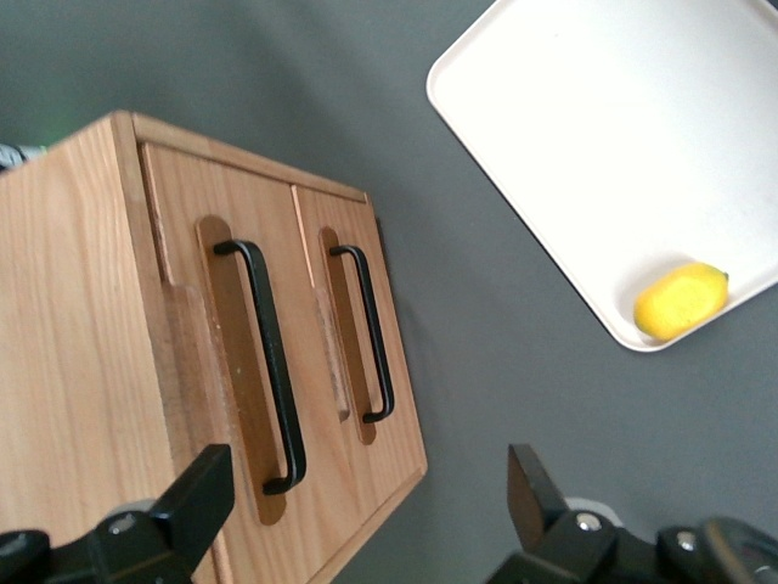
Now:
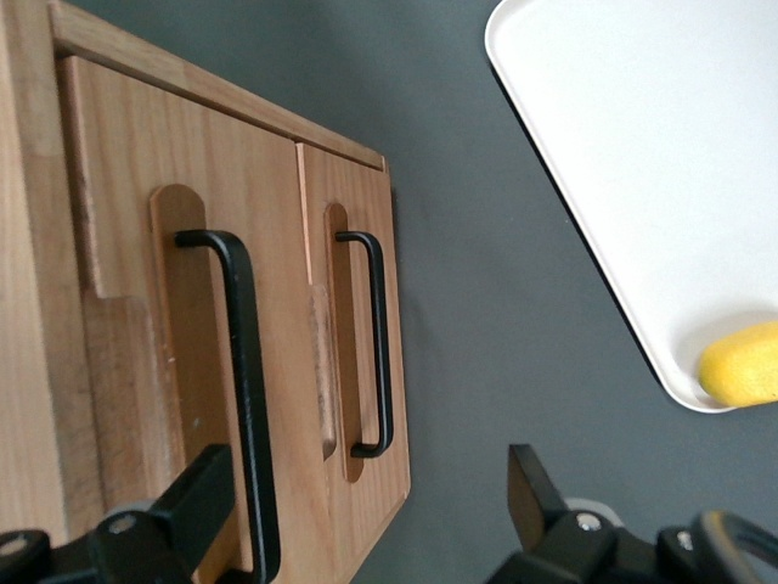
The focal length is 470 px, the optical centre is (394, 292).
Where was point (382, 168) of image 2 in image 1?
[365, 201]
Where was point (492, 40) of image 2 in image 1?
[433, 90]
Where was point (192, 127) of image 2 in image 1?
[217, 179]
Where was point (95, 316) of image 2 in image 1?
[169, 300]
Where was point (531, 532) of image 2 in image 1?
on the gripper
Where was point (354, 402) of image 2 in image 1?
[360, 379]
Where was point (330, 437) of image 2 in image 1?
[344, 408]
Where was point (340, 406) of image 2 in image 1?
[349, 382]
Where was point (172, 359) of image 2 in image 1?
[218, 326]
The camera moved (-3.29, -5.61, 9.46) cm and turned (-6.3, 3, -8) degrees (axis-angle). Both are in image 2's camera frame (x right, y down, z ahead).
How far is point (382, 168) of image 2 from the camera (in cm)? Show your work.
Same point in image 1: (365, 201)
Lens distortion: small
With the camera's turn undone = (365, 201) rotated by (6.3, -3, 8) degrees = (356, 141)
Shift in y = 141 - 168 = -27 px
Pixels from centre = 141 - 292 = -151 px
Depth = (focal length * move down - pixels from centre * move ahead) / shift = (470 * (-5.61) - (-151) * 9.46) / (-27) = (-2636.7 - (-1428.46)) / (-27) = -1208.24 / (-27) = 44.7 cm
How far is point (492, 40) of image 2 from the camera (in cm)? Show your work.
Same point in image 1: (433, 90)
Lens distortion: small
With the camera's turn undone = (433, 90) rotated by (6.3, -3, 8) degrees = (443, 33)
Shift in x = 443 - 492 = -49 px
Pixels from centre = 443 - 394 = 49 px
Depth = (focal length * move right - pixels from centre * move ahead) / shift = (470 * (-3.29) - 49 * 9.46) / (-49) = (-1546.3 - 463.54) / (-49) = -2009.84 / (-49) = 41.0 cm
